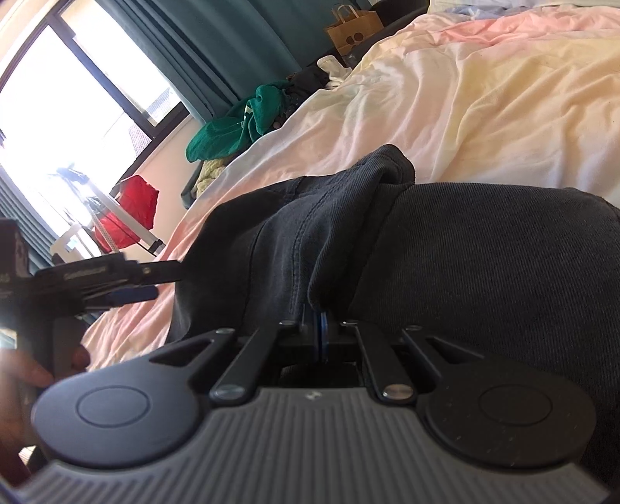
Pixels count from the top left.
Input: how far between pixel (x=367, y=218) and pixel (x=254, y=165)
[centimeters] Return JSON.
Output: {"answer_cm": 37.4}
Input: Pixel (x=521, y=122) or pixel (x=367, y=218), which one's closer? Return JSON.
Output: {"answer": "pixel (x=367, y=218)"}
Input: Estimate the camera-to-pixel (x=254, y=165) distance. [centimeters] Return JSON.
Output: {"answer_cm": 47.0}
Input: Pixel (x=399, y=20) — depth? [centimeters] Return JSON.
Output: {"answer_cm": 83.6}
